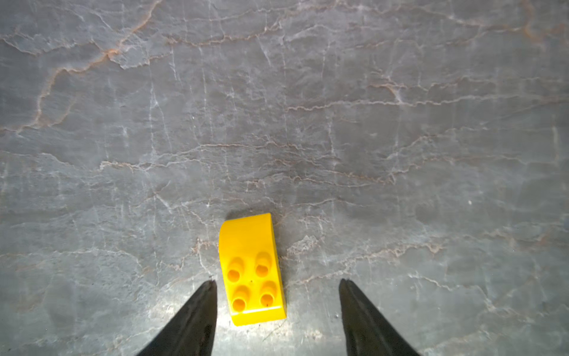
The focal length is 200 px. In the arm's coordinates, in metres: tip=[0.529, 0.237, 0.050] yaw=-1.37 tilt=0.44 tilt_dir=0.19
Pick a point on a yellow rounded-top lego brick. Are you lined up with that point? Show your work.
Yellow rounded-top lego brick: at (250, 268)
Going straight down, the gripper lands at: (280, 272)
Offset right in the picture ~ -0.017 m
Offset up in the picture ~ 0.002 m
Picture right, in the arm's axes = (cos(yaw), sin(yaw)) = (cos(-1.37), sin(-1.37)) = (0.199, -0.980)
Picture up, in the arm's axes = (-sin(yaw), cos(yaw)) = (0.980, 0.199)
Move = offset right * picture right + offset up * picture up = -0.017 * (0.199, -0.980) + 0.002 * (0.980, 0.199) = (-0.001, 0.017) m
Goal = tip + move = (0.529, 0.237) + (-0.001, 0.017) = (0.528, 0.254) m
Length of the move = sqrt((-0.001)**2 + 0.017**2) = 0.017 m
Lined up (within 0.02 m)? 0.017 < 0.02, so yes
